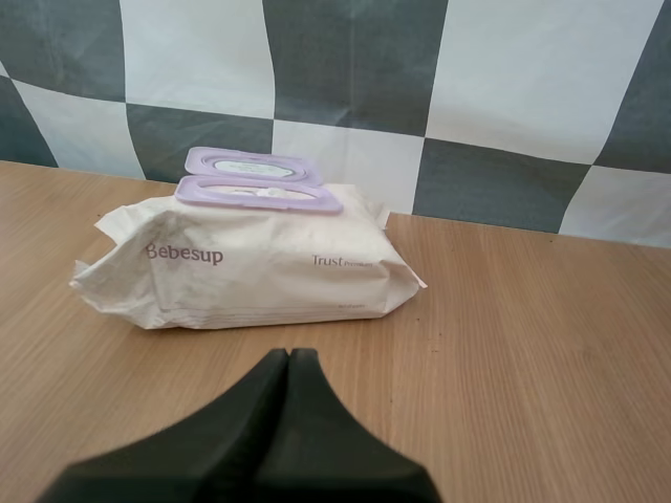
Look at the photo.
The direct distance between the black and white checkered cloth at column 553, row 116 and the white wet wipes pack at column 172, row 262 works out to 34 cm.
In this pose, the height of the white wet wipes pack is 9 cm.
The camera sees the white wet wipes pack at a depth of 25 cm.
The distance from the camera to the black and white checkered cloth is 36 cm.
